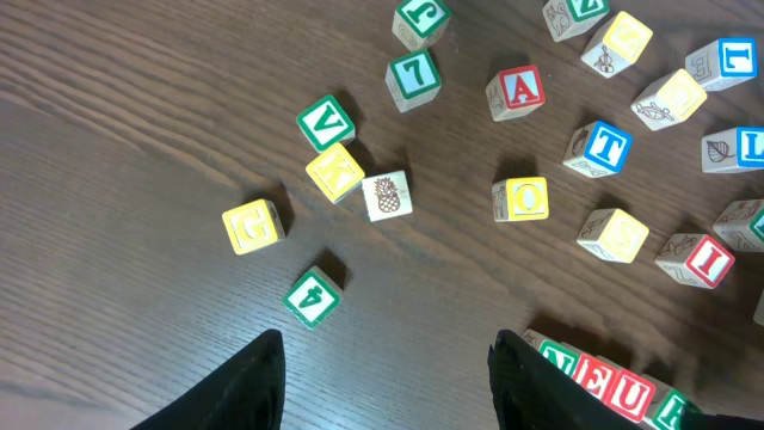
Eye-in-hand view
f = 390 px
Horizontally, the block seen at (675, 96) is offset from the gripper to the right.
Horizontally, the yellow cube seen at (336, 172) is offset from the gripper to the left.
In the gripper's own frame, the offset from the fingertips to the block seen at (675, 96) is 9 in to the right, 1 in up and 9 in forward.
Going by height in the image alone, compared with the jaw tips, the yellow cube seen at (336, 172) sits higher.
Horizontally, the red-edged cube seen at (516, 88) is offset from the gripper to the right.
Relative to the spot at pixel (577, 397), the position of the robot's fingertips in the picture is higher.
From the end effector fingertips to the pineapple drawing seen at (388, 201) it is 7 in.
